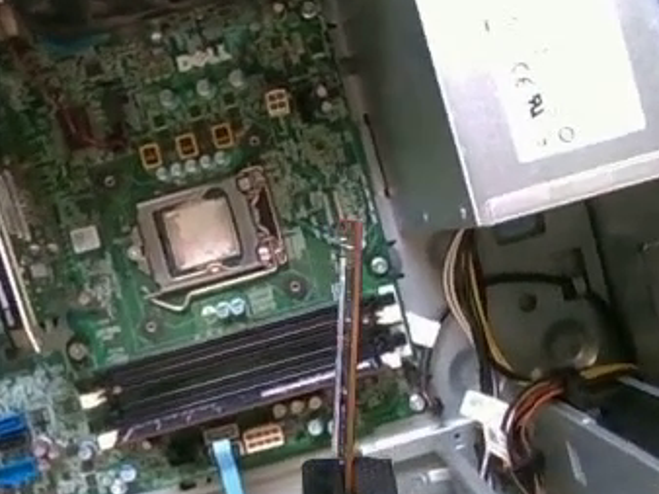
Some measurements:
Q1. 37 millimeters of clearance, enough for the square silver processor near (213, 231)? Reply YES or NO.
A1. NO

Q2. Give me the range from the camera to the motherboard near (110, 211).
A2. 387 millimeters

